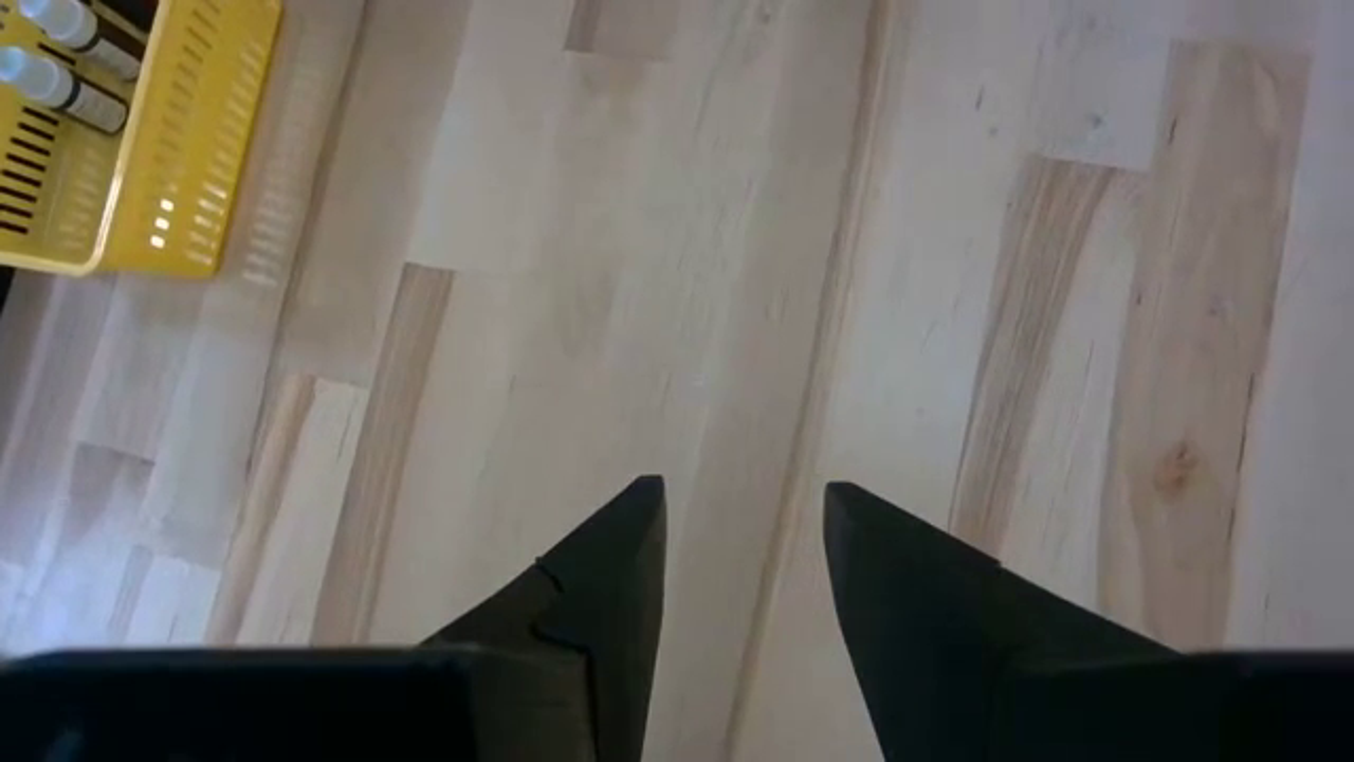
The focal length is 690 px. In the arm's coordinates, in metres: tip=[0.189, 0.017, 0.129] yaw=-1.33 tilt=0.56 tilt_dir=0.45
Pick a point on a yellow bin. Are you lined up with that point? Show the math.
Yellow bin: at (147, 147)
Going straight down, the gripper lands at: (762, 515)
Gap right in the image ~ -0.209 m
Gap up in the image ~ 0.126 m
Image right, in the arm's axes = (cos(yaw), sin(yaw)) = (cos(-1.33), sin(-1.33)) = (0.238, -0.971)
Image up, in the arm's axes = (-sin(yaw), cos(yaw)) = (0.971, 0.238)
Move = gap right * image right + gap up * image up = -0.209 * (0.238, -0.971) + 0.126 * (0.971, 0.238) = (0.073, 0.233) m
New position = tip + move = (0.189, 0.017) + (0.073, 0.233) = (0.262, 0.250) m
Length of the move = sqrt(0.073**2 + 0.233**2) = 0.244 m
Lined up (within 0.02 m)? 0.244 >= 0.02, so no
